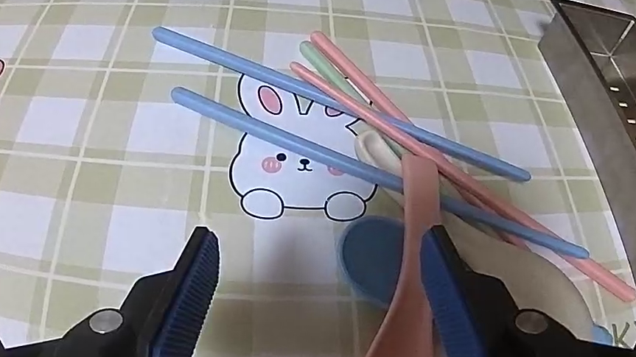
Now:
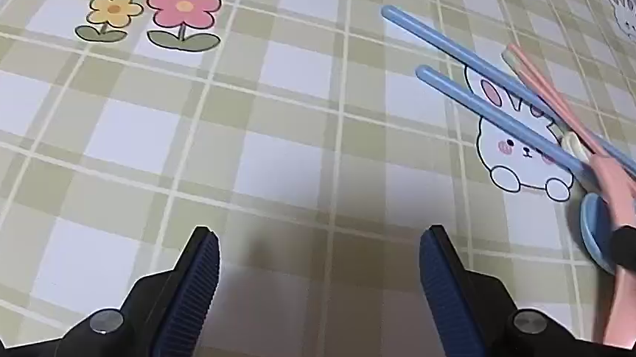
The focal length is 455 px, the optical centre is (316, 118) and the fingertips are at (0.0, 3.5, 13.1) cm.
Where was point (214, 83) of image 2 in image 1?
out of view
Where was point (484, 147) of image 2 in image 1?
[239, 169]
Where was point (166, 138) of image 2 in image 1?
out of view
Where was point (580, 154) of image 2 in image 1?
[384, 155]
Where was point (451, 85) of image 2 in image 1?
[205, 103]
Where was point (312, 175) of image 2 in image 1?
[43, 226]
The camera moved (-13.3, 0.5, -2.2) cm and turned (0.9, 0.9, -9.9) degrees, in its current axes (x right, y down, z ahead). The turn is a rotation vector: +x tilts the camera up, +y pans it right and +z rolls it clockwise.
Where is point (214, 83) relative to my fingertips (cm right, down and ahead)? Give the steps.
Same point in image 1: out of view, so can't triangulate
Estimated depth ≈ 21.3 cm
Right of the camera = (x − centre x) × depth ÷ focal length = (214 − 316) × 21.3 ÷ 455 = -4.8 cm
Down from the camera = (y − centre y) × depth ÷ focal length = (83 − 118) × 21.3 ÷ 455 = -1.6 cm
Offset = (right, down, depth) − fingertips = (-4.8, -1.6, 21.3) − (0.0, 3.5, 13.1) = (-4.8, -5.1, 8.2) cm
If I closed now, would that point be between the fingertips? no
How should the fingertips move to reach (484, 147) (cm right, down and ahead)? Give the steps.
Same point in image 1: (239, 169)
Lens distortion: small
Corrected for the turn = (239, 169) rotated by (-0.9, -0.9, 9.9) degrees = (223, 162)
Shift in x = 223 − 484 = -261 px
Pixels from centre = 223 − 316 = -93 px
Depth = (focal length × move right − pixels from centre × move ahead) ÷ shift = (455 × (-13.3) − (-93) × (-2.2)) ÷ (-261) = (-6051.5 − 204.6) ÷ (-261) = -6256.1 ÷ (-261) = 24.0 cm
Right of the camera ≈ 9.3 cm
Down from the camera ≈ 1.6 cm
Offset = (right, down, depth) − fingertips = (9.3, 1.6, 24.0) − (0.0, 3.5, 13.1) = (9.3, -1.9, 10.9) cm
If I closed now, would that point be between the fingertips? no
